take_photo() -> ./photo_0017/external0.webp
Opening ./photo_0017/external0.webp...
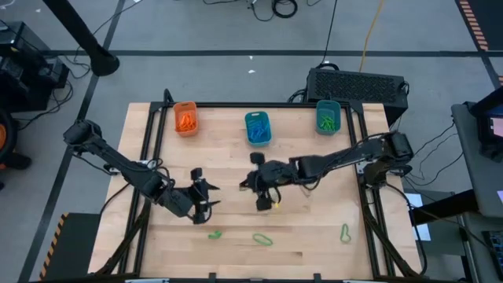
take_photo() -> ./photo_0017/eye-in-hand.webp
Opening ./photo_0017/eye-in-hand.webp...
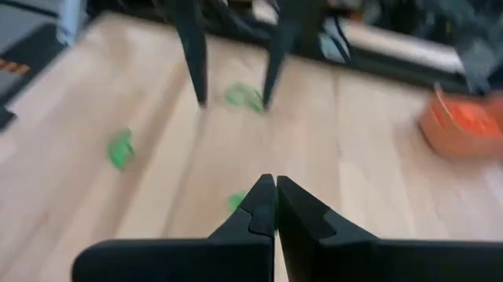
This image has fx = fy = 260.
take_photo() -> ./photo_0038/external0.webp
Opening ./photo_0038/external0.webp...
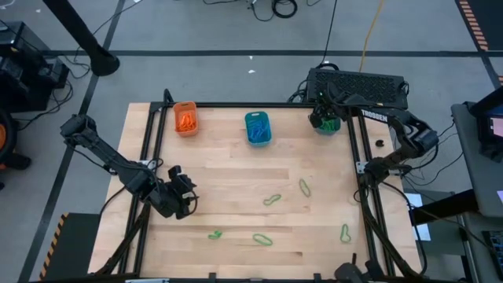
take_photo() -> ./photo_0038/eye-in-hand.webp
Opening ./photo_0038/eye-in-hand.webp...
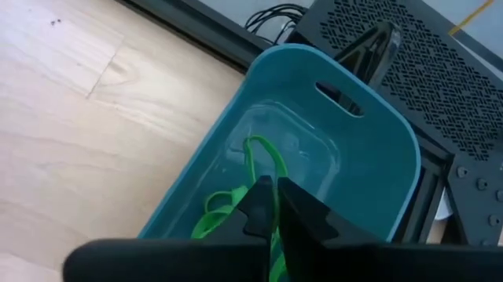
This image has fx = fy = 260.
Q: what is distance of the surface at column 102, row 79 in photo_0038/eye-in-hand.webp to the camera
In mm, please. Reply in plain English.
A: Approximately 156 mm.
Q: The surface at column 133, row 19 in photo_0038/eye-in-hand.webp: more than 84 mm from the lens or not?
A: Yes
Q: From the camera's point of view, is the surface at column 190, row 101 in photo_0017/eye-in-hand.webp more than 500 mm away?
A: No
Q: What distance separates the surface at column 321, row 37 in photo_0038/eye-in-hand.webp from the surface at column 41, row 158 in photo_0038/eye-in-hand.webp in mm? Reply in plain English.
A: About 501 mm apart.
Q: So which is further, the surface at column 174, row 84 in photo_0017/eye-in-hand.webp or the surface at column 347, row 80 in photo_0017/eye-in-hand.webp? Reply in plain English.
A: I think the surface at column 347, row 80 in photo_0017/eye-in-hand.webp.
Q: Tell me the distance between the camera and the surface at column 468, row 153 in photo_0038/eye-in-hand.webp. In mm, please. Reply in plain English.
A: The depth is 573 mm.
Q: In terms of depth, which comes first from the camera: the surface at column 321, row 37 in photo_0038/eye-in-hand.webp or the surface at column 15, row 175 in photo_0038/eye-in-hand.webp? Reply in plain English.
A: Closer: the surface at column 15, row 175 in photo_0038/eye-in-hand.webp
